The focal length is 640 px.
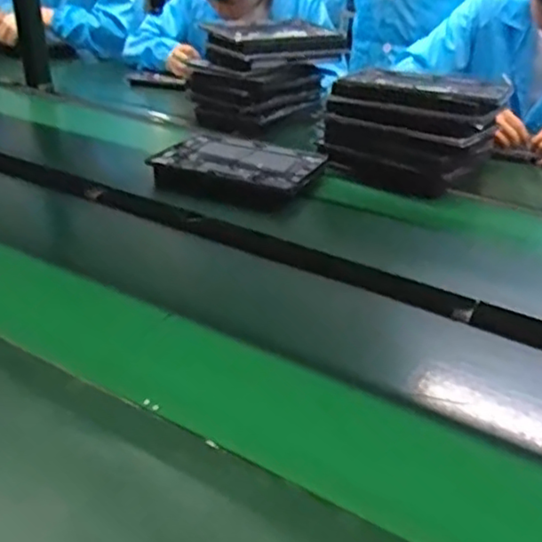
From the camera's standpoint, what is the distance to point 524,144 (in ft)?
3.696

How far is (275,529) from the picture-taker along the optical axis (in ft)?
1.529

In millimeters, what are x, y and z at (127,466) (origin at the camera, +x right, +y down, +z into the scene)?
(-115, 157, 511)

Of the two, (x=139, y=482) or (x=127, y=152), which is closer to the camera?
(x=139, y=482)

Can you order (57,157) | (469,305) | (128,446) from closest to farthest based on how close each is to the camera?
1. (128,446)
2. (469,305)
3. (57,157)

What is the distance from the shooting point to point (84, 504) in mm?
481

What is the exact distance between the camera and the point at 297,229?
935 millimetres

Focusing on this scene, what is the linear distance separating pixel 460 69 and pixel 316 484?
102.5 cm

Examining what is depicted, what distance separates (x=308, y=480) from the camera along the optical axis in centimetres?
52.2

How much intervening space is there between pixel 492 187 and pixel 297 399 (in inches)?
29.40

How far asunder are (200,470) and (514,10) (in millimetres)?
1114

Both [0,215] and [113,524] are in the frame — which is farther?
[0,215]

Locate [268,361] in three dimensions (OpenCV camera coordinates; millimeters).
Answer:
(-2, 91, 638)

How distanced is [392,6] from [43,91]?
84.4 centimetres

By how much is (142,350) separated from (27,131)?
885 millimetres

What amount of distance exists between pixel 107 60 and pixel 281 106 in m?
0.900

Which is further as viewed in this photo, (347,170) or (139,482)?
(347,170)

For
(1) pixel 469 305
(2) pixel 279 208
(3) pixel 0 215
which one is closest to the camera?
(1) pixel 469 305

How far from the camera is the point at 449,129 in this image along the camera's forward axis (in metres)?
0.931

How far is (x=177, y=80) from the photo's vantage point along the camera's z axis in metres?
1.538

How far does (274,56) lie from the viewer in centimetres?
120.4

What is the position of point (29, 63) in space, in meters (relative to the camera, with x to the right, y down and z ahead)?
(-0.562, -0.484, 1.488)

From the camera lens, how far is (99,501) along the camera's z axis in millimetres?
485
